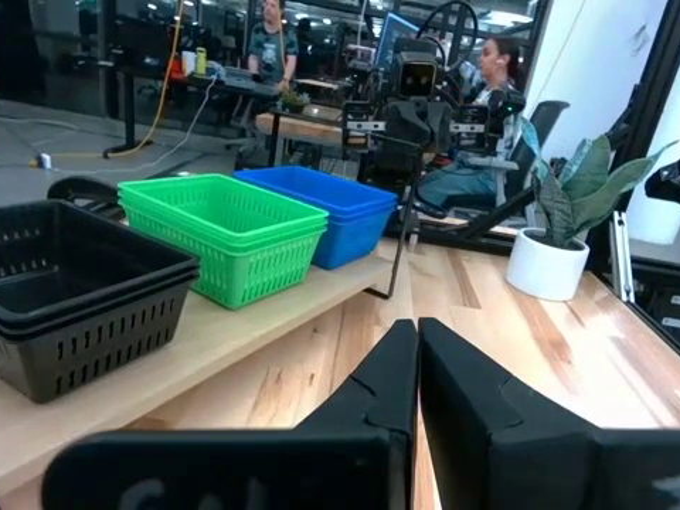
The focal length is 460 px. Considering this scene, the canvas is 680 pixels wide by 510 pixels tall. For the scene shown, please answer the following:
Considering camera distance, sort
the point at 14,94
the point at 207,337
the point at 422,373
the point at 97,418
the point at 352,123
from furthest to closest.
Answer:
the point at 14,94 > the point at 352,123 > the point at 207,337 > the point at 97,418 > the point at 422,373

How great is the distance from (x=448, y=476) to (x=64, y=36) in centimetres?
459.1

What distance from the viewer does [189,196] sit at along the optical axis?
0.463 m

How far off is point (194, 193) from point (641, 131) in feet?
2.131

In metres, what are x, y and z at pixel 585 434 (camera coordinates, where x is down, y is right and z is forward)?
(0.015, 0.020, 0.036)

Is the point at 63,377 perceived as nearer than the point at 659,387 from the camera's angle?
Yes

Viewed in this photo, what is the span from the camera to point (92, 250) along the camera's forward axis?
34.5 cm

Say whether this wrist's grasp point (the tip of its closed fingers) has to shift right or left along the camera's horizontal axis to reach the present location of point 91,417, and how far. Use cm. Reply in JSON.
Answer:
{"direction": "left", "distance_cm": 15.3}

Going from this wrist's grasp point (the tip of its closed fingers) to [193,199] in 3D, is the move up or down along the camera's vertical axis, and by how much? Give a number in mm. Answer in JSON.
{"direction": "up", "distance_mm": 76}

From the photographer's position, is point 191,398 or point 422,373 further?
point 191,398

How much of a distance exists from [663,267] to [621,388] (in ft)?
1.587

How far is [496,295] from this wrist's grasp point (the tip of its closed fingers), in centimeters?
49.6

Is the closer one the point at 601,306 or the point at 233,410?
the point at 233,410

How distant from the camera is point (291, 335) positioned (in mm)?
418

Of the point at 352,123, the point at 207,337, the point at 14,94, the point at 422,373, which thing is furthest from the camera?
the point at 14,94

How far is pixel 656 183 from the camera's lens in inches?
36.73

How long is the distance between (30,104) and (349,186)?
14.648ft

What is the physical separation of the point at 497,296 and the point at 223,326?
35.6 centimetres

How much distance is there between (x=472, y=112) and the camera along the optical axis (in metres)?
0.583

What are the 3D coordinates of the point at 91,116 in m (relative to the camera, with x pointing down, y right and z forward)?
(-1.143, -2.049, 3.932)

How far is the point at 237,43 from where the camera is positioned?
331.0cm

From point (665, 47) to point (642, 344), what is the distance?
44.5 centimetres

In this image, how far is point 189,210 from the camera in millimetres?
465

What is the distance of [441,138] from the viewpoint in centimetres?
56.4

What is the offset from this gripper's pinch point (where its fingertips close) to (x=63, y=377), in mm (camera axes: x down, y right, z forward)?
(46, -168, 149)

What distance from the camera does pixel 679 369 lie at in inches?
17.82

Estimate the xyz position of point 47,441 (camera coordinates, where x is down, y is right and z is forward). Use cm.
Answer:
(9.4, -14.7, 23.8)
